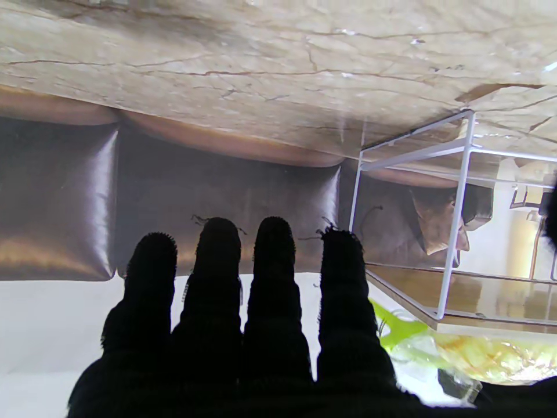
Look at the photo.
The direct distance between the surface at (413, 26) and the surface at (82, 347) works out to 44.5 centimeters.
Of the surface at (270, 167) and the surface at (82, 347), the camera is closer to the surface at (82, 347).
Comparing the surface at (62, 316) and the surface at (87, 78), the smaller distance from the camera belongs to the surface at (87, 78).
